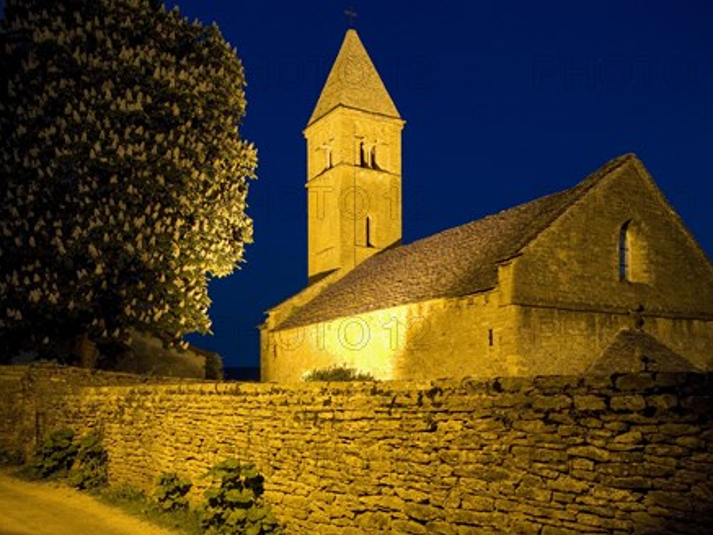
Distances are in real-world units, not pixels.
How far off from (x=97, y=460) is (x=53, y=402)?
3.03 meters

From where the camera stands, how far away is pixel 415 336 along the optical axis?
24.6 metres

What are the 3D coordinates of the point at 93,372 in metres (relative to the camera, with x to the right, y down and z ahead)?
(-6.69, 2.67, 16.88)

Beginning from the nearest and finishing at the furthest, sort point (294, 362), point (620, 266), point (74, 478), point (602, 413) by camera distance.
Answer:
point (602, 413) < point (74, 478) < point (620, 266) < point (294, 362)

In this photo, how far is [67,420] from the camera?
16517 millimetres

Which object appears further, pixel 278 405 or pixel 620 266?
pixel 620 266

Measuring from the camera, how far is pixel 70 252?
17495mm

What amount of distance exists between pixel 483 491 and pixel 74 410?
12285mm

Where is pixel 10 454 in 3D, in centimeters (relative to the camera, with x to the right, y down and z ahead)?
(-897, 484, 1726)

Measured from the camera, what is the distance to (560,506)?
6.59 metres

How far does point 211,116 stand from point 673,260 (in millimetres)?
16849

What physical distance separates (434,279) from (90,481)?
14.8 m

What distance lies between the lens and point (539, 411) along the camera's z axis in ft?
22.7

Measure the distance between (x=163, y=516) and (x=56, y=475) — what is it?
502cm

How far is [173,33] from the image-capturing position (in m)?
20.2

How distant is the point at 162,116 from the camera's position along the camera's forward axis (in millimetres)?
19364

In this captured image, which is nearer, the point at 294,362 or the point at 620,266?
the point at 620,266

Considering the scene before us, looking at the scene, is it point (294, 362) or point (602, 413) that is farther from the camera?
point (294, 362)

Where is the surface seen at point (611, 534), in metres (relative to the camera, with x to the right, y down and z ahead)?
(2.38, 2.49, 6.14)

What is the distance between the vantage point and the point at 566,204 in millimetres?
21925

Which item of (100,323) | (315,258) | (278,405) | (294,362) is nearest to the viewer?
(278,405)

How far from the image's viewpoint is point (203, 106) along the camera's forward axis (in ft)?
66.2

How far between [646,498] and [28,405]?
52.3 ft
